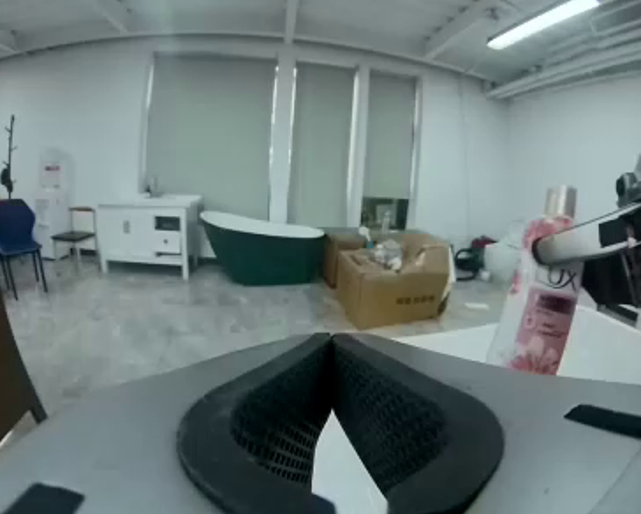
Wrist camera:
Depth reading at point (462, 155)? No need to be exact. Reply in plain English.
Somewhere near 3.1 meters.
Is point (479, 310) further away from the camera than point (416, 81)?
No.
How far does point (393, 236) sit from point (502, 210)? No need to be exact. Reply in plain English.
~2.4 meters
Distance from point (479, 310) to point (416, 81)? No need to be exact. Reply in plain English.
Roughly 2.8 meters.
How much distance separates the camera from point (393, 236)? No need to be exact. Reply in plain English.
I'd say 2.3 meters.
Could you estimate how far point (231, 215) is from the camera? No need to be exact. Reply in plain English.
Estimated at 2.8 meters.
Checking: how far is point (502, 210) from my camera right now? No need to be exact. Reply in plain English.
It's roughly 3.4 meters from the lens.
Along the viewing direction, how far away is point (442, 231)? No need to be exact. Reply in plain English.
Looks like 3.4 meters.
